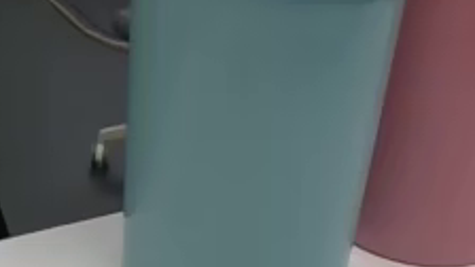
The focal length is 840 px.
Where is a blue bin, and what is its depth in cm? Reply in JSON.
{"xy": [257, 85], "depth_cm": 39.0}
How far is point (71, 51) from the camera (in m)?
3.04
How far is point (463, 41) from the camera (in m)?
0.49
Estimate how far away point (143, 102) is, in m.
0.42
